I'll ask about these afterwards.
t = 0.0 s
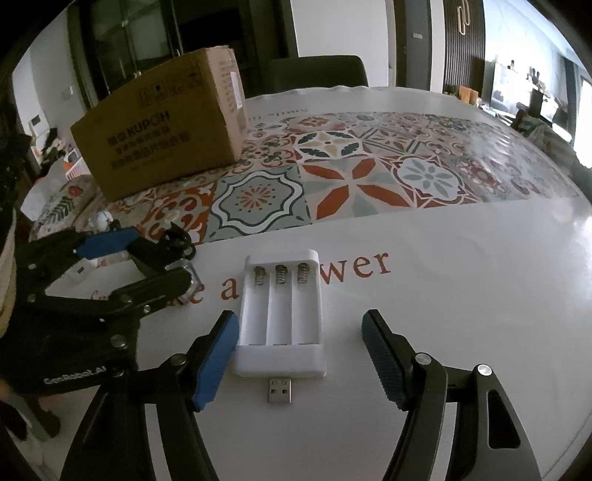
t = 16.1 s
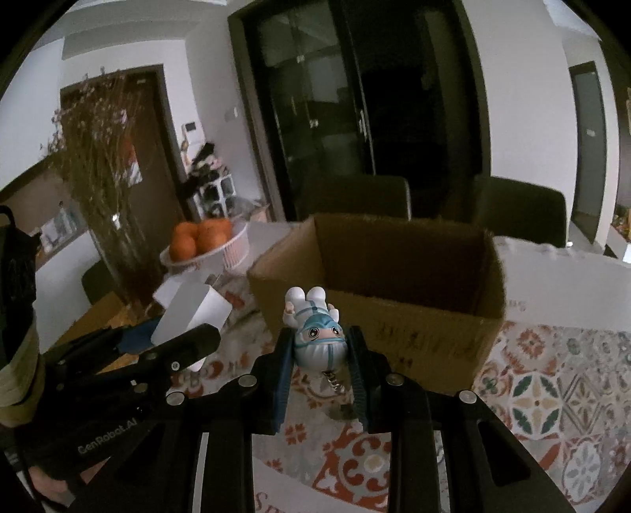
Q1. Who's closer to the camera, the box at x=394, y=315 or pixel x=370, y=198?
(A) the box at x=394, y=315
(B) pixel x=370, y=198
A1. A

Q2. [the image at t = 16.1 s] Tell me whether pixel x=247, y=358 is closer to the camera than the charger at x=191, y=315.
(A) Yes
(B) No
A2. B

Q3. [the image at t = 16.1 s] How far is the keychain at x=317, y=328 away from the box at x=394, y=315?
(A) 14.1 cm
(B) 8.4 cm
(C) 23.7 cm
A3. B

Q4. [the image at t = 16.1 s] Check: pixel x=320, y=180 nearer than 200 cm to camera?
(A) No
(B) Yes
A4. B

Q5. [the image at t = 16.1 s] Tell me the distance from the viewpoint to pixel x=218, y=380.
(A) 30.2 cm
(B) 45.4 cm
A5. A

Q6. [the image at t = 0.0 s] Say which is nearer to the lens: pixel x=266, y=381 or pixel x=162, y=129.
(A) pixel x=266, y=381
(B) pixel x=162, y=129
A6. A

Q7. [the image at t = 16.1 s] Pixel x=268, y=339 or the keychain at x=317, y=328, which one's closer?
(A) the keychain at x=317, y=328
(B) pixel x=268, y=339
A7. A

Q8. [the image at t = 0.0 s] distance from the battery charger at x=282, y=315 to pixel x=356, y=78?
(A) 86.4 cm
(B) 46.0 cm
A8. A

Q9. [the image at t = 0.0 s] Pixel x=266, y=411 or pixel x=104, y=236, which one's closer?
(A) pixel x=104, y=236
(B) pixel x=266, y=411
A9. B

